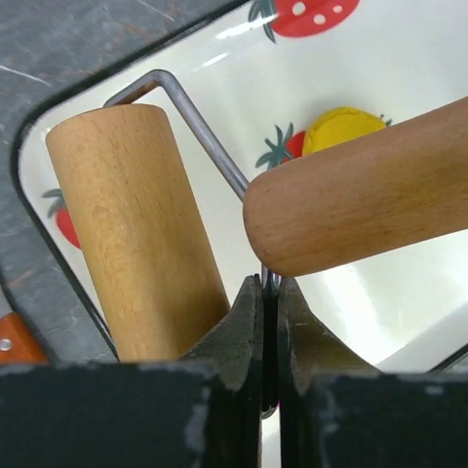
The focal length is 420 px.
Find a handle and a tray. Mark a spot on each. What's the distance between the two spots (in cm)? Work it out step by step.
Handle: at (112, 146), depth ≈ 12.4 cm
Tray: at (385, 58), depth ≈ 28.6 cm
Gap in the image plane ≈ 15.4 cm
Depth gap = 28.6 - 12.4 = 16.2 cm
Straight-line distance = √(gap in the image plane² + depth gap²) = √(15.4² + 16.2²) = 22.4 cm
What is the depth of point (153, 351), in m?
0.125
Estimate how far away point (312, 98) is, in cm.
27.8
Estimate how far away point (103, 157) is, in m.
0.123
